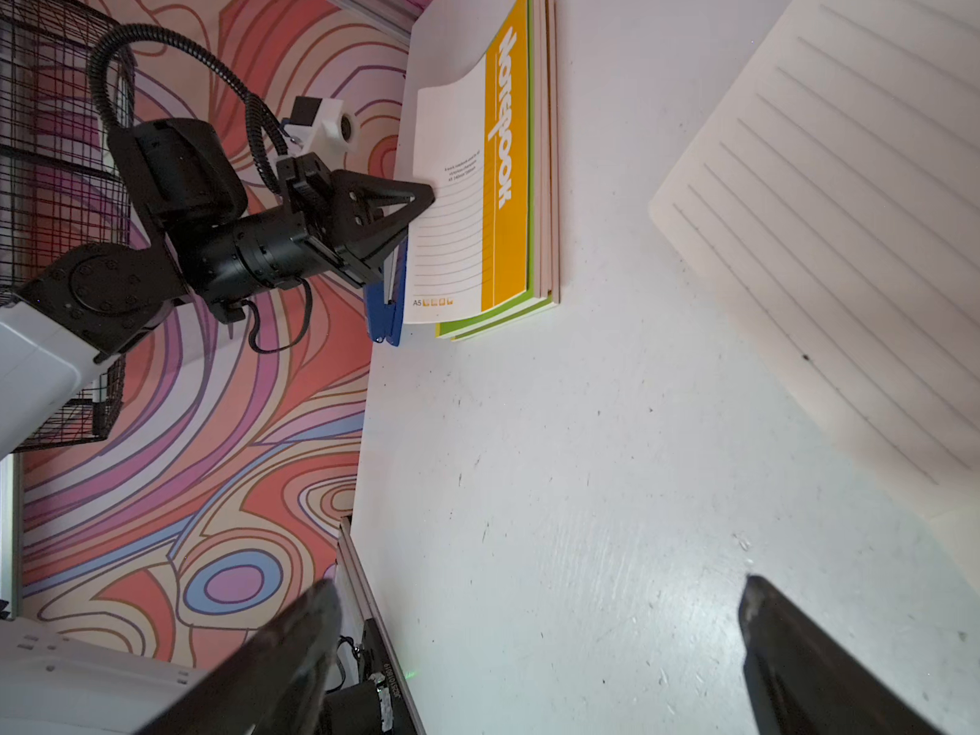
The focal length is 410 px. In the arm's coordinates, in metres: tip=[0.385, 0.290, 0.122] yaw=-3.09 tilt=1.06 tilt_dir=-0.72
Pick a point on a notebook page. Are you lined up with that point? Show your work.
Notebook page: at (902, 200)
Going straight down, the gripper lands at: (766, 544)
Offset right in the image ≈ 0.056 m
Offset up in the image ≈ 0.108 m
Image right, in the arm's axes = (cos(yaw), sin(yaw)) = (cos(-3.09), sin(-3.09)) = (-0.999, -0.052)
Image up, in the arm's axes = (-sin(yaw), cos(yaw)) = (0.052, -0.999)
Move = offset right × image right + offset up × image up = 0.056 × (-0.999, -0.052) + 0.108 × (0.052, -0.999) = (-0.050, -0.111) m
Target = tip + move = (0.385, 0.290) + (-0.050, -0.111) = (0.335, 0.179) m
Distance to move = √((-0.050)² + (-0.111)²) = 0.122 m
Lined up (within 0.02 m)? 0.122 ≥ 0.02, so no
